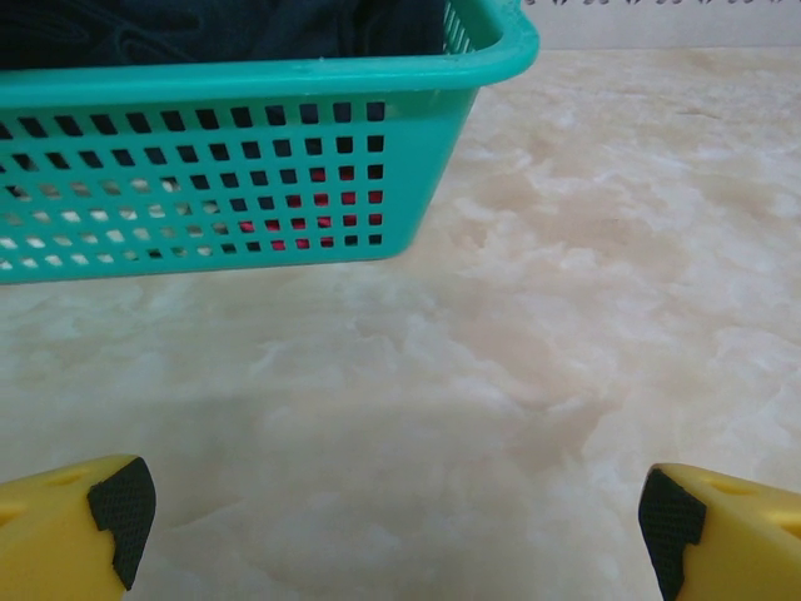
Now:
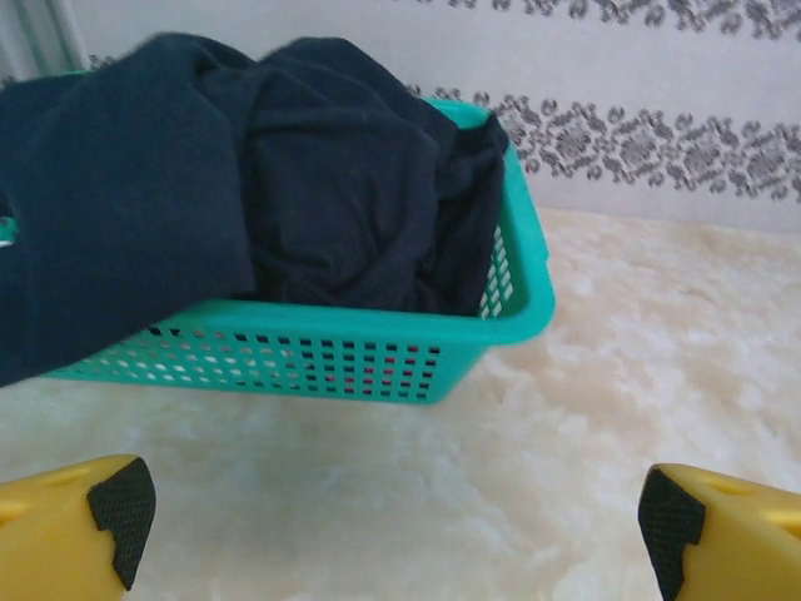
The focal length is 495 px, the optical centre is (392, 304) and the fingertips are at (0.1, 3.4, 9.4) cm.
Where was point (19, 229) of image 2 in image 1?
out of view
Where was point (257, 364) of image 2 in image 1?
[139, 217]
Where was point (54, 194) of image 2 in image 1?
out of view
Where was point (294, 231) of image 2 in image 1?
out of view
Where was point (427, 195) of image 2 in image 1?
out of view
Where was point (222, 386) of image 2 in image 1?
[109, 268]
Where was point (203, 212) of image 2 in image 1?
out of view
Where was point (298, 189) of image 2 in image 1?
out of view
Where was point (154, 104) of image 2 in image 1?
out of view
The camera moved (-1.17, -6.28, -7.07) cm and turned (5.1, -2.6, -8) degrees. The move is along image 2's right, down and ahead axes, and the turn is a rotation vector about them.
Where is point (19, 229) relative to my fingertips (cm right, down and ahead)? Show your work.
Same point in image 1: out of view, so can't triangulate
Estimated depth ≈ 17.2 cm
Right of the camera ≈ -13.2 cm
Down from the camera ≈ -2.6 cm
From the fingertips = (right, down, depth) - fingertips = (-13.2, -2.6, 17.2) - (0.1, 3.4, 9.4) = (-13.3, -6.0, 7.8) cm
If I closed now, would that point be between the fingertips? no
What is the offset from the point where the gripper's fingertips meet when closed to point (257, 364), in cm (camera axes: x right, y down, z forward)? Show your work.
Same point in image 1: (139, 217)
Lens distortion: small
Corrected for the turn = (139, 217) rotated by (-5.1, 2.6, 8) degrees = (181, 232)
Parallax in y = 232 - 364 = -132 px
Pixels from centre = 232 - 304 = -72 px
Depth = (focal length · move down - pixels from centre · move ahead) / parallax = (495 · (-6.28) - (-72) · (-7.07)) / (-132) = (-3108.6 - 509.04) / (-132) = -3617.64 / (-132) = 27.4 cm
Right of the camera = (x - centre x) · depth / focal length = (257 - 392) · 27.4 / 495 = -7.5 cm
Down from the camera = (y - centre y) · depth / focal length = (364 - 304) · 27.4 / 495 = 3.3 cm
From the fingertips = (right, down, depth) - fingertips = (-7.5, 3.3, 27.4) - (0.1, 3.4, 9.4) = (-7.6, -0.1, 18.0) cm
If I closed now, would that point be between the fingertips? no
